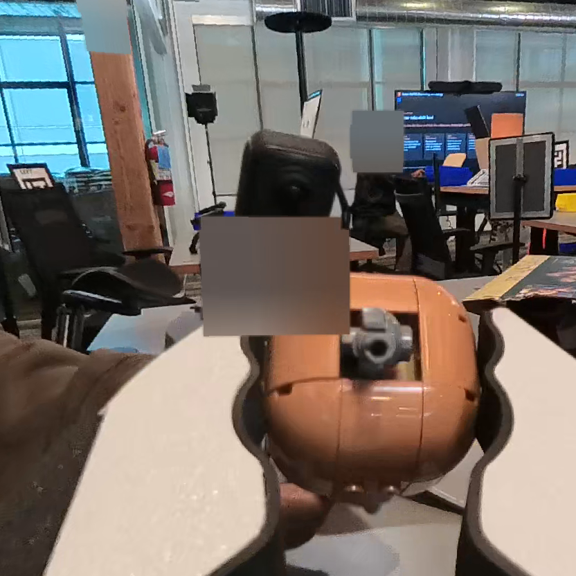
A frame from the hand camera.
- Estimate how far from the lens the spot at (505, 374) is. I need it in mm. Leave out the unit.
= 97
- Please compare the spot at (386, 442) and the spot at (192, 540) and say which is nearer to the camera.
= spot at (192, 540)
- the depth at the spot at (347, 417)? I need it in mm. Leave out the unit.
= 104
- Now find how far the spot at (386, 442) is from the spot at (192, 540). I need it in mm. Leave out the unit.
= 45
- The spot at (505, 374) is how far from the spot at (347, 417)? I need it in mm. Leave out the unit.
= 31
